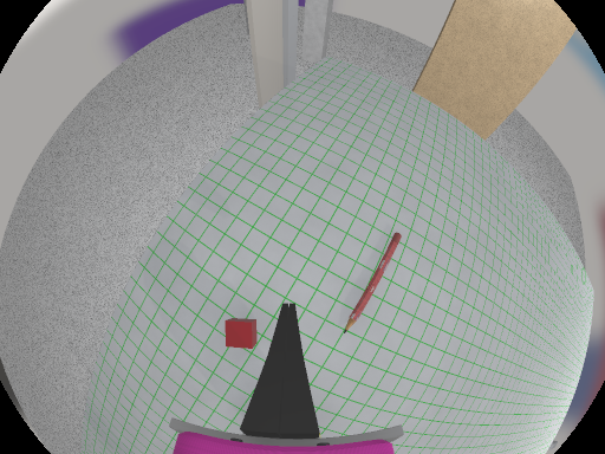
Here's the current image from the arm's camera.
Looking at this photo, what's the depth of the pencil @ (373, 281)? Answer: Estimated at 0.217 meters.
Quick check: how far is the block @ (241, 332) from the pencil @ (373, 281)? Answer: ~0.147 meters
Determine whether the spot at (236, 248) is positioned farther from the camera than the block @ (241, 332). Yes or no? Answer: Yes.
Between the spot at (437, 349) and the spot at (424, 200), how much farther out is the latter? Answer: My estimate is 0.065 meters.
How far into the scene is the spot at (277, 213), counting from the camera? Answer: About 0.247 meters from the camera.
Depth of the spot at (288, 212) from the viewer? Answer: Close to 0.248 meters.
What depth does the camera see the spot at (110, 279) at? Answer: It's 0.929 meters away.
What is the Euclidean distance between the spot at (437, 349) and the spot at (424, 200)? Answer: Roughly 0.205 meters.
